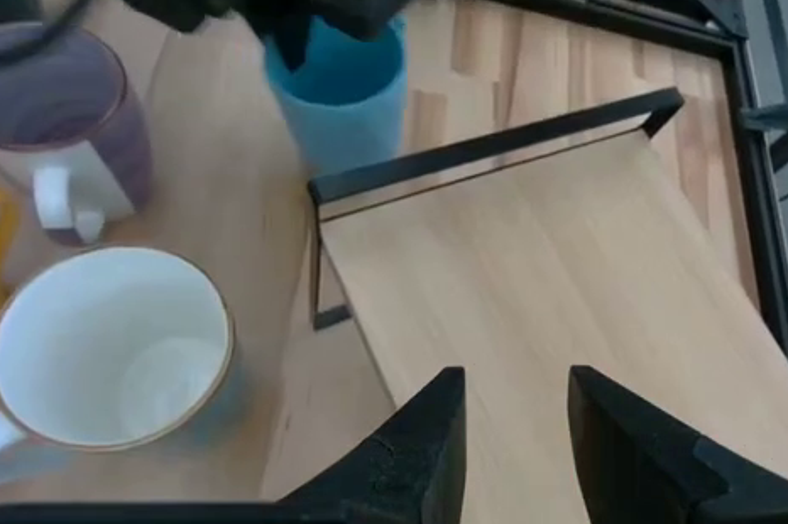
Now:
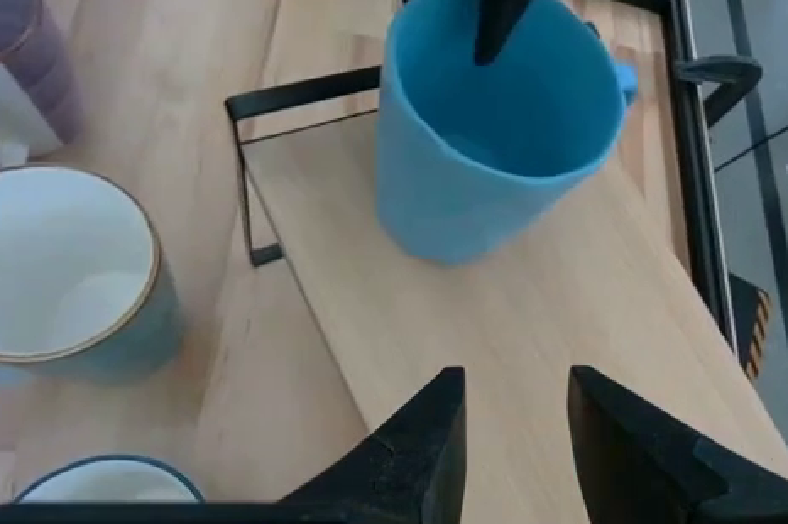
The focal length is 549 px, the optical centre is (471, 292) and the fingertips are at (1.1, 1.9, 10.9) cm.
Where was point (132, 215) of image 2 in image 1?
[208, 293]
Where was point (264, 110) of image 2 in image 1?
[349, 193]
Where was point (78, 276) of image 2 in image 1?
[149, 343]
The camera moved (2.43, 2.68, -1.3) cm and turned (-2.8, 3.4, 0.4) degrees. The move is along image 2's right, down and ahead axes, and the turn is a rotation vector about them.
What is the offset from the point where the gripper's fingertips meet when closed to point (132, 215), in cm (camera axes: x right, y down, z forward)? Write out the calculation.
Match in image 1: (208, 293)
Lens distortion: small
Corrected for the turn = (208, 293) rotated by (2.8, -3.4, -0.4) degrees = (166, 268)
Disparity in y = 268 - 215 = 53 px
Pixels from centre = 268 - 292 = -24 px
Depth = (focal length × move down - pixels from centre × move ahead) / disparity = (549 × 2.68 - (-24) × (-1.3)) / 53 = (1471.32 - 31.2) / 53 = 1440.12 / 53 = 27.2 cm
Right of the camera ≈ -17.0 cm
Down from the camera ≈ -3.9 cm
From the fingertips = (right, down, depth) - fingertips = (-17.0, -3.9, 27.2) - (1.1, 1.9, 10.9) = (-18.1, -5.8, 16.3) cm
If I closed now, would that point be between the fingertips? no
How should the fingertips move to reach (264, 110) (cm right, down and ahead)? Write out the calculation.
Match in image 1: (349, 193)
Lens distortion: small
Corrected for the turn = (349, 193) rotated by (2.8, -3.4, -0.4) degrees = (312, 164)
Disparity in y = 164 - 110 = 54 px
Pixels from centre = 164 - 292 = -128 px
Depth = (focal length × move down - pixels from centre × move ahead) / disparity = (549 × 2.68 - (-128) × (-1.3)) / 54 = (1471.32 - 166.4) / 54 = 1304.92 / 54 = 24.2 cm
Right of the camera = (x - centre x) × depth / focal length = (264 - 471) × 24.2 / 549 = -9.1 cm
Down from the camera = (y - centre y) × depth / focal length = (110 - 292) × 24.2 / 549 = -8.0 cm
From the fingertips = (right, down, depth) - fingertips = (-9.1, -8.0, 24.2) - (1.1, 1.9, 10.9) = (-10.2, -9.9, 13.3) cm
If I closed now, would that point be between the fingertips? no
